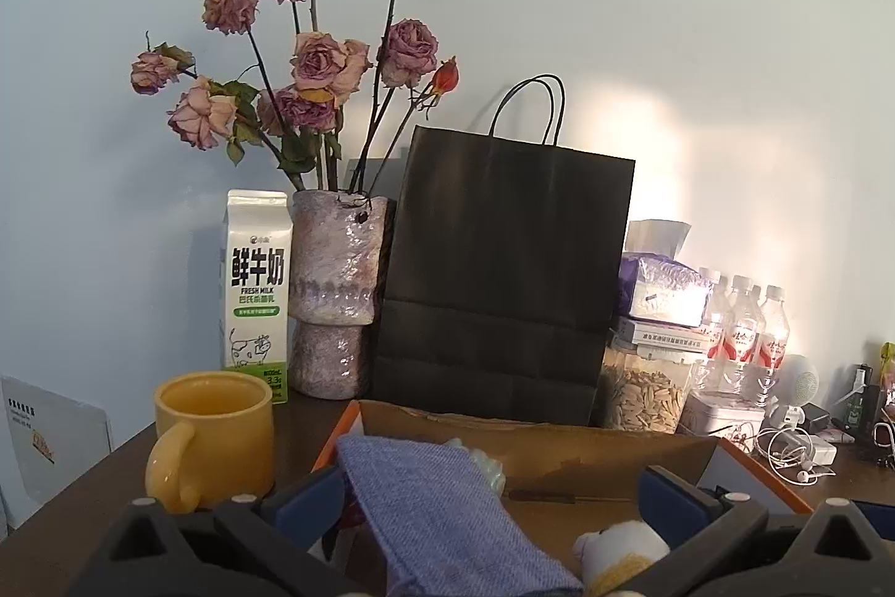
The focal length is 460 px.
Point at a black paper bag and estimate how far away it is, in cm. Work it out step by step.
Location: (509, 235)
Opposite edges: (393, 236), (617, 272)
Apparent size = sqrt((617 - 393)^2 + (272 - 236)^2) = 227 px
Physical size ≈ 25.2 cm
Depth = focal length * physical size / apparent size = 460 * 25.2 / 227 = 51.1 cm
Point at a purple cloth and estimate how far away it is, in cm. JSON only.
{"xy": [448, 537], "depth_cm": 21.1}
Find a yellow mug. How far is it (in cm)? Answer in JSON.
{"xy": [214, 423], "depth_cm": 26.7}
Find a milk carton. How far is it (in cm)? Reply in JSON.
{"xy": [259, 224], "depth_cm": 42.5}
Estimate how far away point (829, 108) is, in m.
0.552
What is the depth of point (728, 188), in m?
0.589
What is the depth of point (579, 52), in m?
0.535
